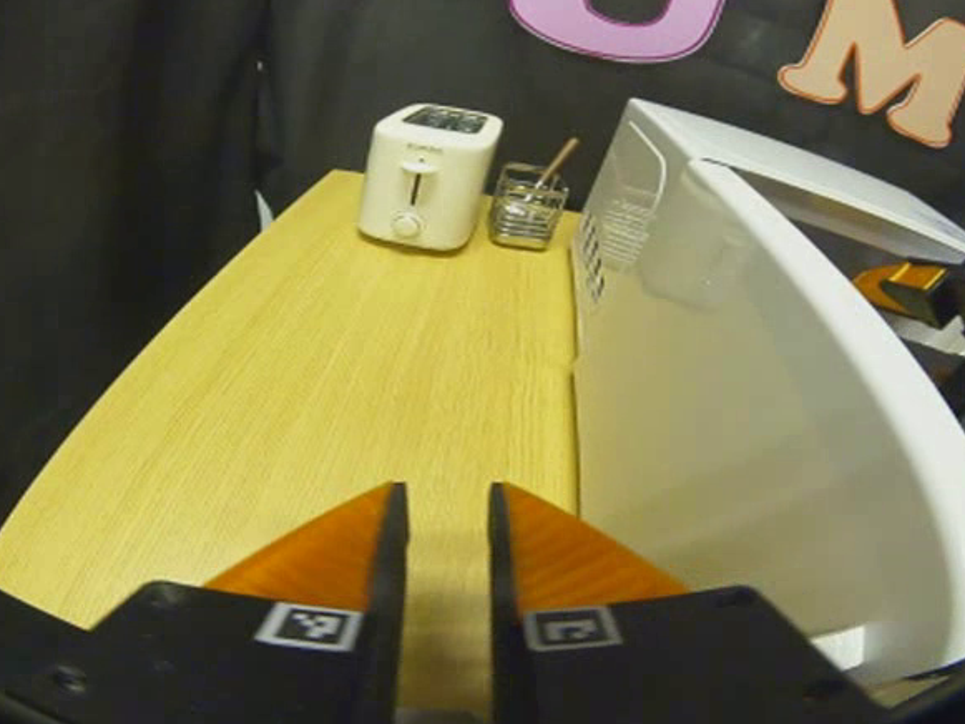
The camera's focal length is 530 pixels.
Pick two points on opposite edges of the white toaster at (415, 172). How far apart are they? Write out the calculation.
Physical size ~ 12.9 cm
Endpoints: (366, 161), (486, 188)
Apparent size = sqrt((486 - 366)**2 + (188 - 161)**2) = 123 px
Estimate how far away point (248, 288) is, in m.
0.46
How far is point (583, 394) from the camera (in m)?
0.40
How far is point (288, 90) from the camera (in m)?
0.66
